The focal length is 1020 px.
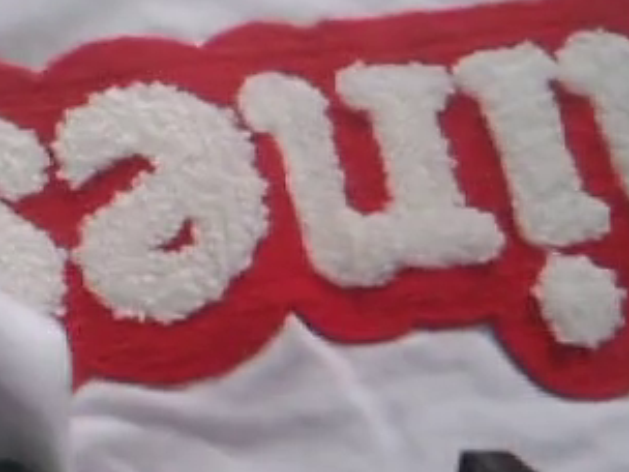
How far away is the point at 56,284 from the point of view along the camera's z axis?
0.558 feet

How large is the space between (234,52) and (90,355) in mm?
64

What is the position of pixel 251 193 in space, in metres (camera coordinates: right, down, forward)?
(-0.012, -0.008, 0.187)

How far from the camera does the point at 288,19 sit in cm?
19.8

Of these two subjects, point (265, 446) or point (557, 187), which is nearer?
point (265, 446)

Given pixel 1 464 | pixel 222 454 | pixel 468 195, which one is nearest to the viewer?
pixel 1 464

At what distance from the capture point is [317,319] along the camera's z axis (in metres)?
0.18

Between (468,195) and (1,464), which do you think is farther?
(468,195)

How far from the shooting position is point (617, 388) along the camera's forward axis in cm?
20.1

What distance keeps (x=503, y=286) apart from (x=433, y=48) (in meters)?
0.05

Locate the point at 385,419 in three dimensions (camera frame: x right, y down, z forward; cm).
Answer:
(1.3, 3.3, 18.5)

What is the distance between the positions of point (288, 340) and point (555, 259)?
0.189ft

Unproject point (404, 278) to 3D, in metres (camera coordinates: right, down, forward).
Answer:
(0.017, 0.008, 0.193)

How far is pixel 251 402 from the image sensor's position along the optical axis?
0.579 feet

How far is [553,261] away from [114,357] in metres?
0.09

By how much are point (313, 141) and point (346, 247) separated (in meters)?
0.02

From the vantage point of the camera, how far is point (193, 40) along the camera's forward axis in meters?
0.19

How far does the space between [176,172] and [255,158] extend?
15 millimetres

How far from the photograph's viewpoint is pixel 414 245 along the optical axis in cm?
19.3

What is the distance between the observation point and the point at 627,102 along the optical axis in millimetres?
223

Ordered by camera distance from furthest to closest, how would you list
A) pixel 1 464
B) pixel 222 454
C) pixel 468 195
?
1. pixel 468 195
2. pixel 222 454
3. pixel 1 464

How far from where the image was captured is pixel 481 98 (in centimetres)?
21.0
